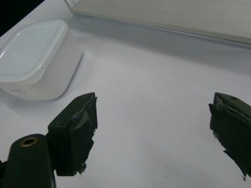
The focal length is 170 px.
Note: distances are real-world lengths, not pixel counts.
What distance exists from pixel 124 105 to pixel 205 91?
10.6 centimetres

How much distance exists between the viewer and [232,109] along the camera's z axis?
0.08m

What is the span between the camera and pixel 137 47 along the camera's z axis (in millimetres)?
282

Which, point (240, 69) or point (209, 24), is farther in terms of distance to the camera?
point (209, 24)

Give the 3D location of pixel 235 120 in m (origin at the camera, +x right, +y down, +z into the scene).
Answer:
(0.050, 0.012, 0.073)

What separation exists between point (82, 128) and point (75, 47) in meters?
0.24

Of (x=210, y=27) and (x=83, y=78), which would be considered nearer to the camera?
(x=210, y=27)

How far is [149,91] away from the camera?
0.23m

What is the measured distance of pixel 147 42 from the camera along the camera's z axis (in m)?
0.28

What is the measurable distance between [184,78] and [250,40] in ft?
0.31

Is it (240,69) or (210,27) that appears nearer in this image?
(240,69)

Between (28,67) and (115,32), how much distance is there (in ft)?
0.53

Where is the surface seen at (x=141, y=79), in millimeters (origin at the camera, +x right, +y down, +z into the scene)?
(24, -21, 244)

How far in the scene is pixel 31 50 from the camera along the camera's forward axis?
0.26 metres

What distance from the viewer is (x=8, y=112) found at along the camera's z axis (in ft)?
0.99

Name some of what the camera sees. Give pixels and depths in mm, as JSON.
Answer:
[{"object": "container", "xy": [32, 55], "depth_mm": 253}]

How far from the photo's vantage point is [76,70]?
11.89 inches

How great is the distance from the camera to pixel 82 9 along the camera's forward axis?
1.258 ft
